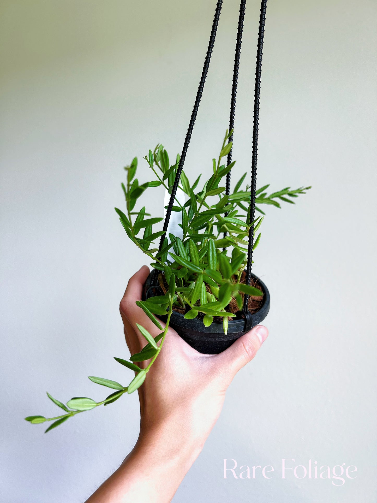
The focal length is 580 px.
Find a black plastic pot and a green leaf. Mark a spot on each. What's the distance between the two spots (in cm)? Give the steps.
Black plastic pot: at (212, 332), depth: about 52.8 cm
Green leaf: at (106, 382), depth: about 44.8 cm
Offset in the image plane: about 9.0 cm
Depth offset = 52.8 - 44.8 = 8.0 cm
Distance = sqrt(offset in the image plane^2 + depth offset^2) = sqrt(9.0^2 + 8.0^2) = 12.0 cm
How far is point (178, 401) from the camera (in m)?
0.521
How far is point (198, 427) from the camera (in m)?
0.523
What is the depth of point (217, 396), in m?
0.535
